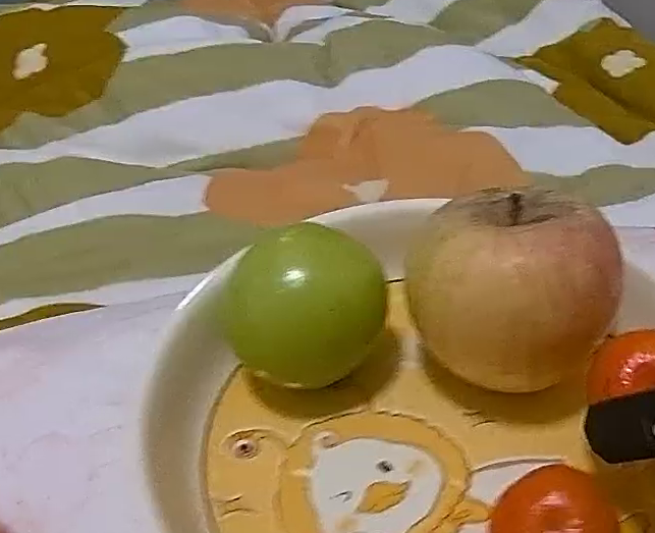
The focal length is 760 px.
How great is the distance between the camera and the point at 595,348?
0.237 meters

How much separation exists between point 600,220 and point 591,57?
0.691 metres

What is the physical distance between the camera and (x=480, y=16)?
3.141 feet

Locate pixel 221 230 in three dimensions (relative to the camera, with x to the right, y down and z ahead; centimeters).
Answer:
(-8.9, -3.1, 63.4)

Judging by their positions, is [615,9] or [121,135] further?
[615,9]

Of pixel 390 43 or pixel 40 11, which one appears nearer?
pixel 390 43

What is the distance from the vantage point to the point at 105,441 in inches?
10.19

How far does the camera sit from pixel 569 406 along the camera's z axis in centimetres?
25.2

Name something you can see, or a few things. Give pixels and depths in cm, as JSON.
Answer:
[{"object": "yellow duck plate", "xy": [187, 364], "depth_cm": 25.3}, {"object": "reddish apple", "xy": [512, 299], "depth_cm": 22.4}, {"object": "green apple", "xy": [306, 303], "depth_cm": 24.4}]

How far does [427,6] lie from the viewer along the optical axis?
3.244ft

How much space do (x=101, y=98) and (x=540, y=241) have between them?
657 mm

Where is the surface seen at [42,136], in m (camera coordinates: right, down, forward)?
(-0.304, -0.145, 0.767)

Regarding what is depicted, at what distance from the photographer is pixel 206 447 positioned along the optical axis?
0.247m

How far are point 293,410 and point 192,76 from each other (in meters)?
0.588

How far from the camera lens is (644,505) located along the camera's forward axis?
0.217 meters

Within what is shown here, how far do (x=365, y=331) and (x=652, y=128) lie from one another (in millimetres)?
603

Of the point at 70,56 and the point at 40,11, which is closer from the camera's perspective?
the point at 70,56

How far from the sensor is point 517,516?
0.627 feet
